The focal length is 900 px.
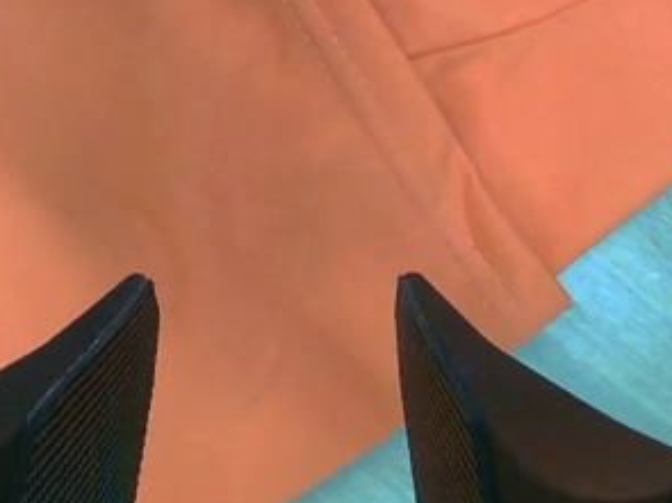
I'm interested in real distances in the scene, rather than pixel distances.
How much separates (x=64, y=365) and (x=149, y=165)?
14.2 cm

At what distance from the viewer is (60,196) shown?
0.248 meters

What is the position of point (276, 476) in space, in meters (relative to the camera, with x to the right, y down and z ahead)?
(-0.017, 0.062, 0.255)

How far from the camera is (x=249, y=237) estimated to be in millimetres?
238

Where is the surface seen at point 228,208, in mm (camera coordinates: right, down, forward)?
(-28, -12, 236)

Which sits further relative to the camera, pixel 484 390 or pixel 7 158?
pixel 7 158

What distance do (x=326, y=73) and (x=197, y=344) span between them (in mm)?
83

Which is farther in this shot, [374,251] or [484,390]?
[374,251]

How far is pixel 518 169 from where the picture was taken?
242mm

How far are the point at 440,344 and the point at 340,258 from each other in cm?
13.2

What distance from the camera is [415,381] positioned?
0.431 feet

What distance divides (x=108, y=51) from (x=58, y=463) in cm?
17.1

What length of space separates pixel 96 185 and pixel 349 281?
74 millimetres

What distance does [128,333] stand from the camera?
0.127 metres

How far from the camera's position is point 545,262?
245 millimetres

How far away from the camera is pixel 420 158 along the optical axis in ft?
0.768

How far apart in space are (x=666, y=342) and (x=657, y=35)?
0.082 metres

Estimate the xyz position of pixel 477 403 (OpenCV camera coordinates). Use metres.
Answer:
(0.014, 0.015, 0.093)

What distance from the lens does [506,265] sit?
0.244 metres

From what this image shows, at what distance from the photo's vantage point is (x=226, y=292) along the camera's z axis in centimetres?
24.3
